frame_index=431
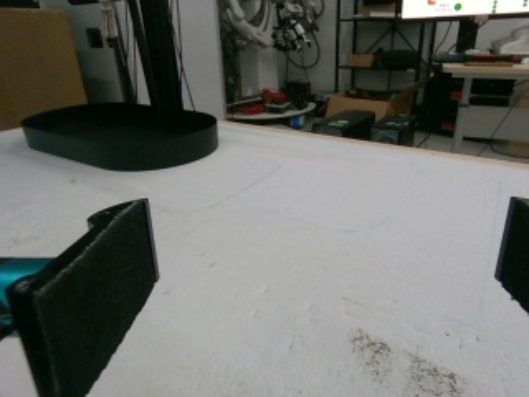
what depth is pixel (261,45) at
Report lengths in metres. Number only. 2.87
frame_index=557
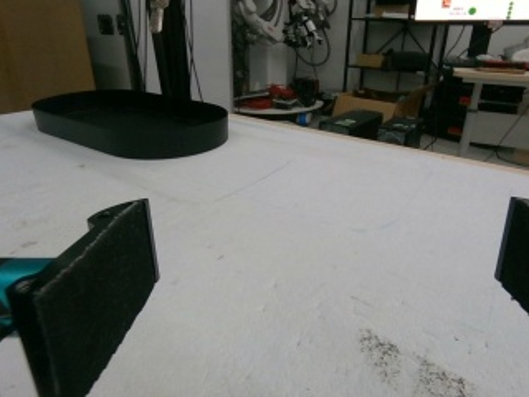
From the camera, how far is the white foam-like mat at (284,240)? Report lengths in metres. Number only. 0.24
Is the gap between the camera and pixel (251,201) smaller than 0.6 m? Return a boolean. True
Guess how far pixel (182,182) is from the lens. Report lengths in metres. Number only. 0.33
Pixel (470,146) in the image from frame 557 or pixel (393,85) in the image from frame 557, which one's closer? pixel (470,146) in the image from frame 557
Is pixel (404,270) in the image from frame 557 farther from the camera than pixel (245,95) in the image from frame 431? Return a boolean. False
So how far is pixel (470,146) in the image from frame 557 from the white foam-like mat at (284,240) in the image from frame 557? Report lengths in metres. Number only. 1.81
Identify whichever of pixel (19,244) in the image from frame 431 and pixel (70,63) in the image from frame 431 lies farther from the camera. pixel (70,63) in the image from frame 431
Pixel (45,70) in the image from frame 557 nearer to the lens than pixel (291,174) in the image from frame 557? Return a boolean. False
